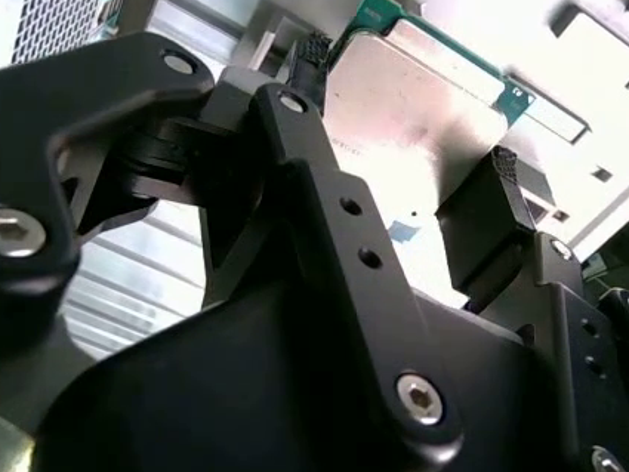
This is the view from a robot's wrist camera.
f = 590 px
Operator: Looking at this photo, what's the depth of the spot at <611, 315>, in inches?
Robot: About 4.6in from the camera.
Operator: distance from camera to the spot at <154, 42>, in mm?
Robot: That's 111mm.
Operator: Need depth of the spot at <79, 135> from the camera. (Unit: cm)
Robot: Close to 8.5cm.
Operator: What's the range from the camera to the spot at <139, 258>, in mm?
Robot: Its depth is about 446mm.
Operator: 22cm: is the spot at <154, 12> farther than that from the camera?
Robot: yes
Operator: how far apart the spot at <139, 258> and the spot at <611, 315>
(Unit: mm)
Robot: I get 380mm.
